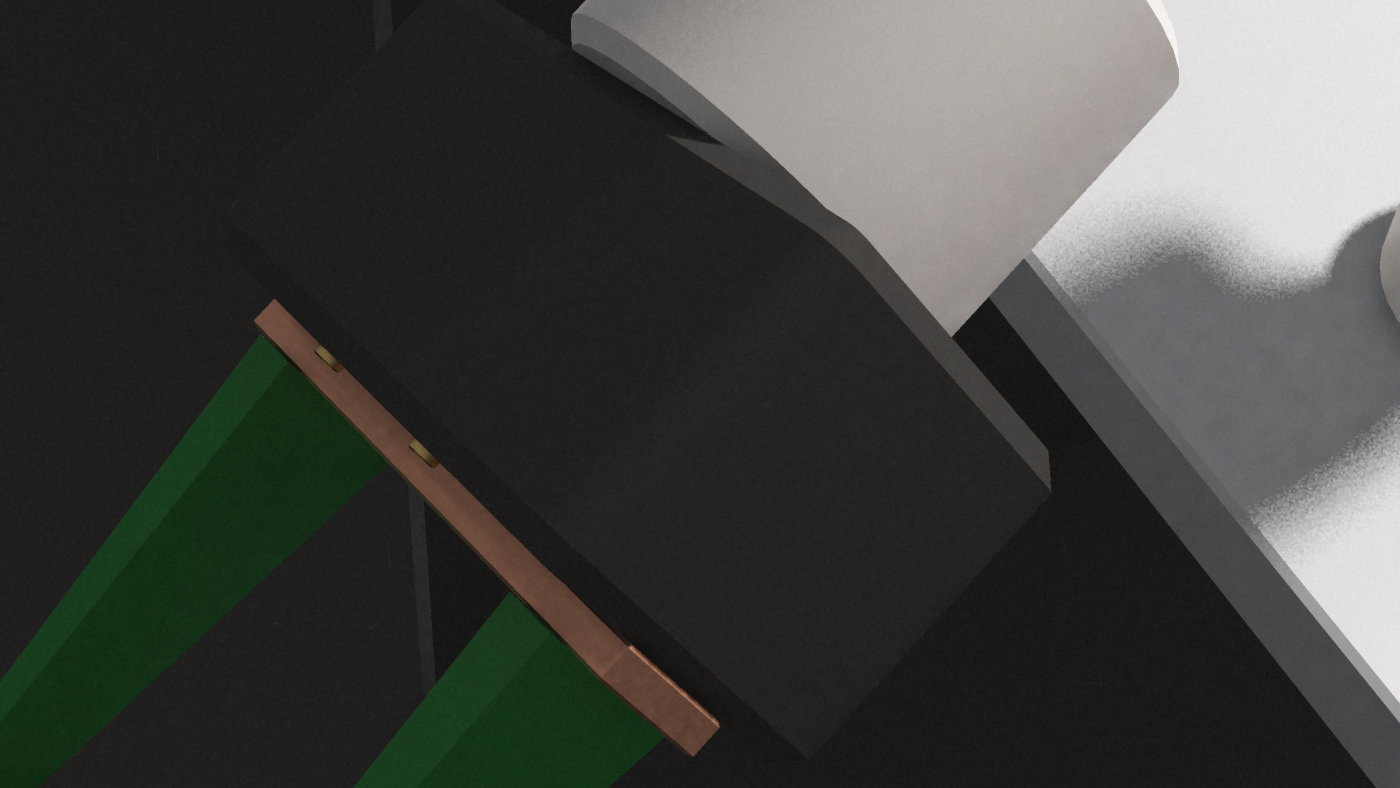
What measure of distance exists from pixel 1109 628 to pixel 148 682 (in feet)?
3.85

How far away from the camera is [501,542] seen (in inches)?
13.77

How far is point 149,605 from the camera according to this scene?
40.5cm

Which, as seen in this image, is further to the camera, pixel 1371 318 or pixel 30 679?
pixel 1371 318

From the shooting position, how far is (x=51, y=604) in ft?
4.95

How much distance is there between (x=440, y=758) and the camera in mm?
330

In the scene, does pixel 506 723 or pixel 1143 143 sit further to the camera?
pixel 1143 143

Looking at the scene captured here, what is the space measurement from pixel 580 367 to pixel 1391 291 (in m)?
0.36

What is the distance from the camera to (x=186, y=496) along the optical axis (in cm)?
40.1

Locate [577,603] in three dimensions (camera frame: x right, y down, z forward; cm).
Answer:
(-1.6, 2.7, 33.4)

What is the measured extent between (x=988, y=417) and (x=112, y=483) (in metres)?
1.29

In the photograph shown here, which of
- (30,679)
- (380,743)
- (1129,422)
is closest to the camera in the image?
(30,679)

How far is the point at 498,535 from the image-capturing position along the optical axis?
13.82 inches

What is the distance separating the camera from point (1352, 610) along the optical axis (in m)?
0.59

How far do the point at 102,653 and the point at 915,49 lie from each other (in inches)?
6.28

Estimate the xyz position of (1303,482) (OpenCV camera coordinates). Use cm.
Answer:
(14.2, 2.1, 61.4)

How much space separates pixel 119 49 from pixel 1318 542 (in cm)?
132.6

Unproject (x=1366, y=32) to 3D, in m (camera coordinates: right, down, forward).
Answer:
(0.181, -0.098, 0.708)

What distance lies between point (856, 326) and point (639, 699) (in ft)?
0.18

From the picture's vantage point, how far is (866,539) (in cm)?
33.5

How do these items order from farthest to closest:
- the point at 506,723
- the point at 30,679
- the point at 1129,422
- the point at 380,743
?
the point at 380,743
the point at 1129,422
the point at 30,679
the point at 506,723

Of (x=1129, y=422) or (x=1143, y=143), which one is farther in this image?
(x=1143, y=143)

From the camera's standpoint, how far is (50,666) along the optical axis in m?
0.40
